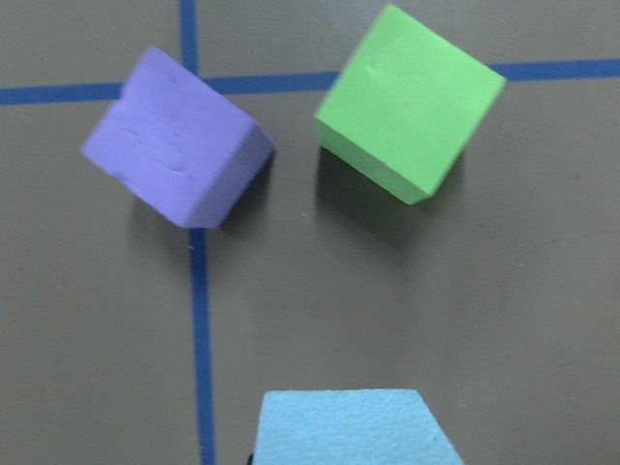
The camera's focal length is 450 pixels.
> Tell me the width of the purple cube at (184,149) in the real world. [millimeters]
75 millimeters
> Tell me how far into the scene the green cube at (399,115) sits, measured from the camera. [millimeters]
195 millimeters
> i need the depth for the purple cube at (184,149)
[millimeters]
202 millimeters
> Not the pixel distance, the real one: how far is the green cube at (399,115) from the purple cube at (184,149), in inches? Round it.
4 inches
